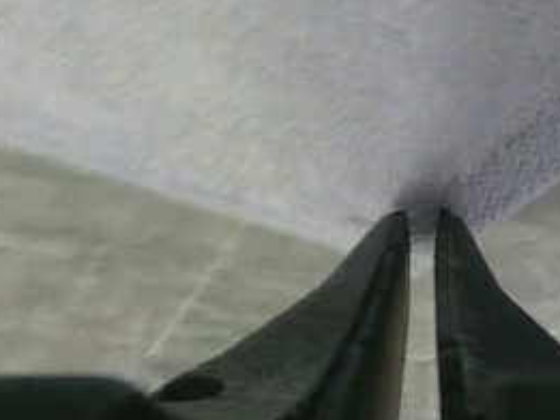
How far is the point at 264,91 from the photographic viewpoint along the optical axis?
0.131 m

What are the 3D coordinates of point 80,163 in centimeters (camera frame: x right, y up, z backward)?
(-3.4, 0.8, -15.6)

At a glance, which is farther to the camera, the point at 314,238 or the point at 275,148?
the point at 314,238

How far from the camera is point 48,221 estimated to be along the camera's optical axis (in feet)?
0.583

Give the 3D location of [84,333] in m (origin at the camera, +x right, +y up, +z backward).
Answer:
(-0.048, -0.031, -0.231)

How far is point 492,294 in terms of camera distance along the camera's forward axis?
0.103 m

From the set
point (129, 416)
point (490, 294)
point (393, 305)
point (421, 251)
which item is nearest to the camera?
point (129, 416)

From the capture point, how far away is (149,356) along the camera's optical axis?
242 mm

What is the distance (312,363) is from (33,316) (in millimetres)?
150

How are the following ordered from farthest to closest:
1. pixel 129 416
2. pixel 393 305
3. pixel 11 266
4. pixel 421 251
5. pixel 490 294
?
pixel 11 266 > pixel 421 251 > pixel 393 305 > pixel 490 294 > pixel 129 416

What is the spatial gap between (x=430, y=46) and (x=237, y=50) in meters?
0.028

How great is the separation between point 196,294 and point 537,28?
0.114 meters

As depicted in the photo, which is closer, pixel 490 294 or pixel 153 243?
pixel 490 294

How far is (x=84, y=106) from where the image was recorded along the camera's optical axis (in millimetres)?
141

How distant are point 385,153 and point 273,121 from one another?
1.9 centimetres

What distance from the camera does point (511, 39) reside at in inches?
4.46

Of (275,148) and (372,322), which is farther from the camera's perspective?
(275,148)

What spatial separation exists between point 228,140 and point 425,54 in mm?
40

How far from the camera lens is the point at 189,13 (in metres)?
0.118

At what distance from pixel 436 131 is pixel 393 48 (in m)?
0.021

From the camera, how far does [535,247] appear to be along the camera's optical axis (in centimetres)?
16.4

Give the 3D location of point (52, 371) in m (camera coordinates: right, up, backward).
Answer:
(-0.063, -0.045, -0.260)

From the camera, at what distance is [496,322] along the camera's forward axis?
0.093 m
